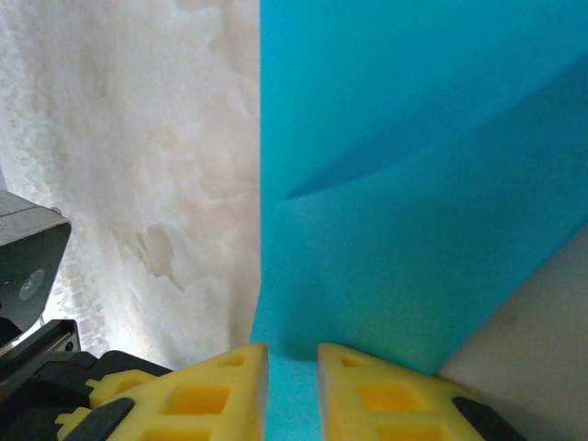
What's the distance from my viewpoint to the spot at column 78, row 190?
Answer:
236 millimeters
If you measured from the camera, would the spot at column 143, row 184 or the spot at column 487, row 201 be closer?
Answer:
the spot at column 487, row 201
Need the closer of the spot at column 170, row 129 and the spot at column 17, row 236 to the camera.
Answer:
the spot at column 17, row 236
